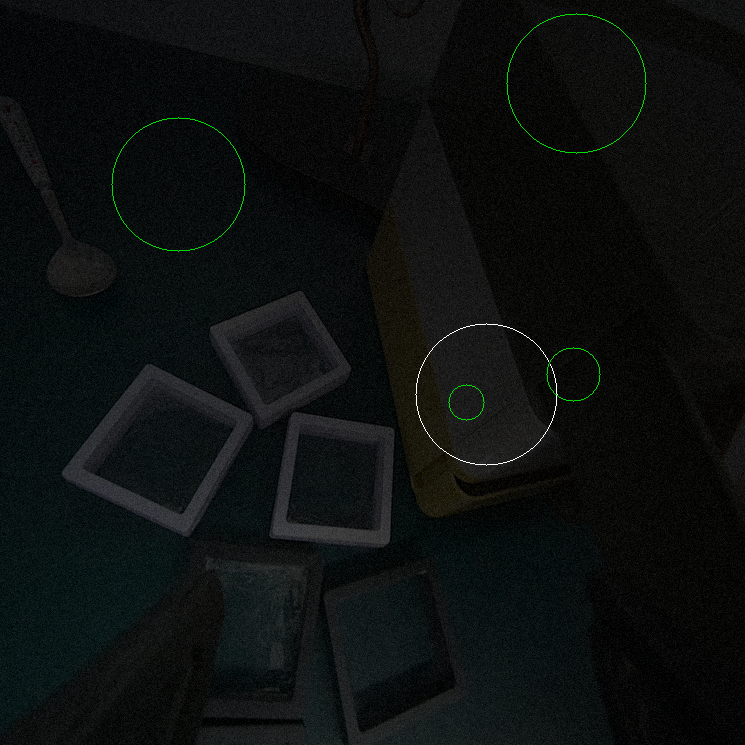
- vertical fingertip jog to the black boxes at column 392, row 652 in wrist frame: 156 mm down
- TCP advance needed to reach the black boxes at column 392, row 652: 79 mm
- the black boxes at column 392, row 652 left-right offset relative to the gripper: 8 mm left
